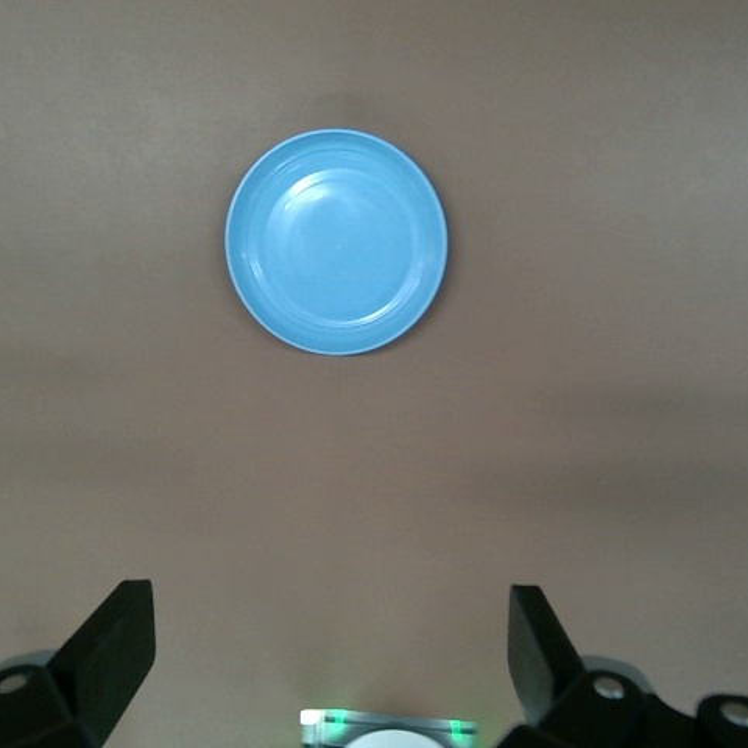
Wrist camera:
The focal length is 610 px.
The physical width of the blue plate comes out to 7.7 in.
